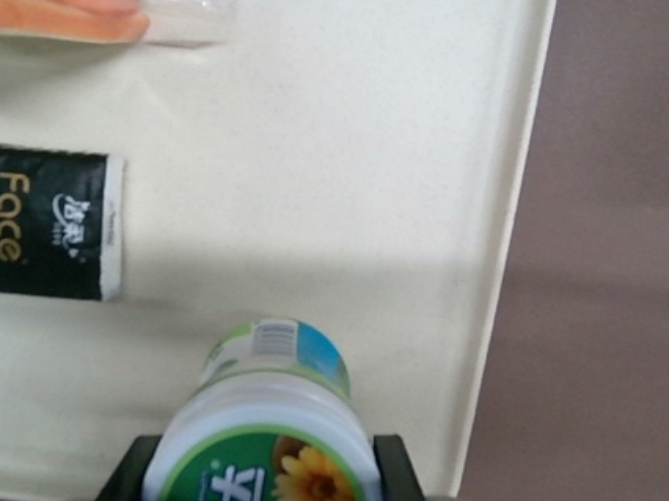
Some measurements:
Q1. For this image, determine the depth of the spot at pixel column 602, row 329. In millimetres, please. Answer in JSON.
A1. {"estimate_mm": 257}

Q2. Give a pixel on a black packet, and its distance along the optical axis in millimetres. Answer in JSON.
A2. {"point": [16, 219], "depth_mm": 208}

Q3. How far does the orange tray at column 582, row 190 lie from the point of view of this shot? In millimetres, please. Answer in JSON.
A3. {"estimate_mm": null}

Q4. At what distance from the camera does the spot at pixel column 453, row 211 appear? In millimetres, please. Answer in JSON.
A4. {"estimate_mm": 245}

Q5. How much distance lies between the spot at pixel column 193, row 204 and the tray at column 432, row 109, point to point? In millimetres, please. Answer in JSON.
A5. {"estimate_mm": 102}

